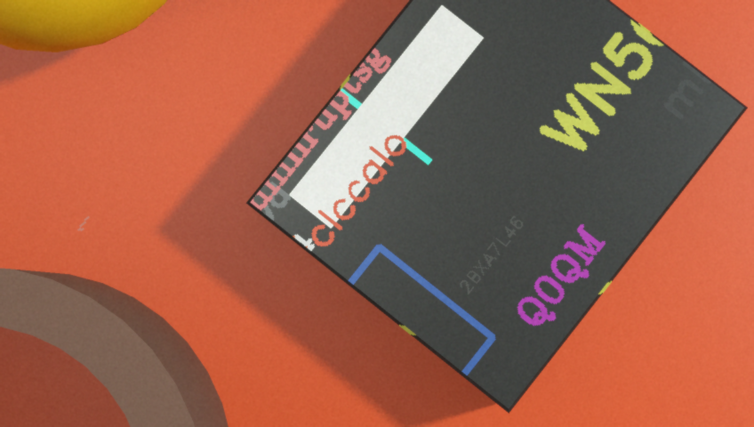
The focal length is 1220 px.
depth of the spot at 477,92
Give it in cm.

28.4

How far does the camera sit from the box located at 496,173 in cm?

28.2

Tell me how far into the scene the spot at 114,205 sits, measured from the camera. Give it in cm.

30.9

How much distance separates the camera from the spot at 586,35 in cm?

28.5

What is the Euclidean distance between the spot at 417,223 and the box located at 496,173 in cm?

2.2

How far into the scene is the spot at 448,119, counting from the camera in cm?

28.3

